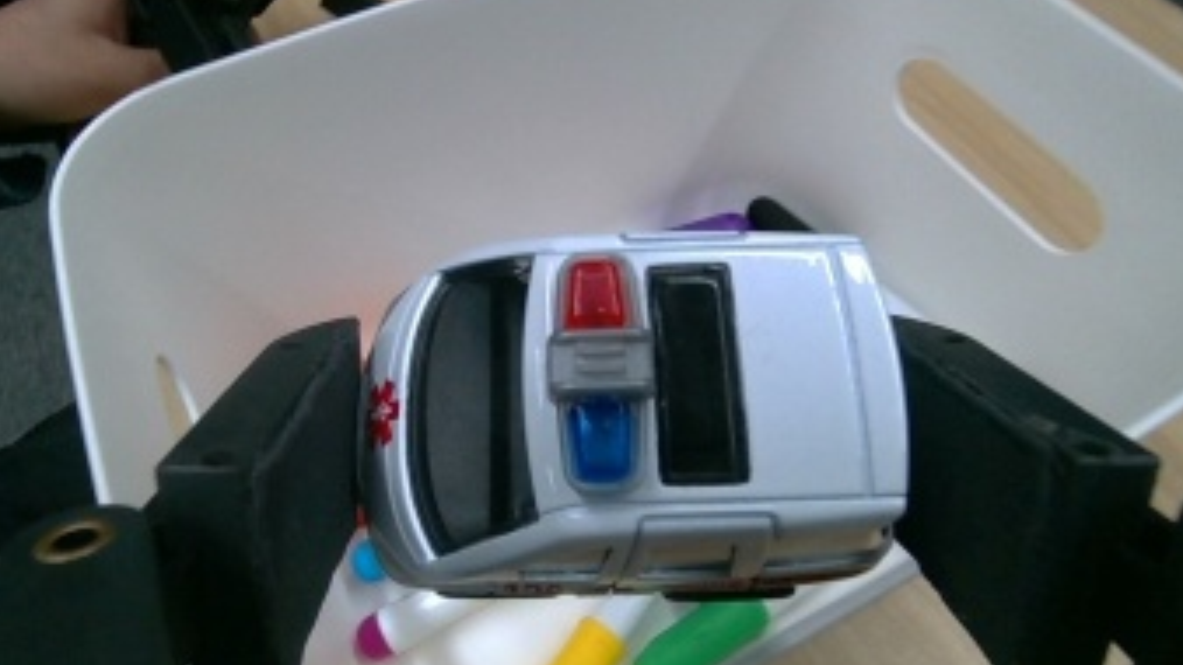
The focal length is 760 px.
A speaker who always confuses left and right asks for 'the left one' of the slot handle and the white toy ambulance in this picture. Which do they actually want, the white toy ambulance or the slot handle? the slot handle
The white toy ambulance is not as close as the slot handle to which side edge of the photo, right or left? right
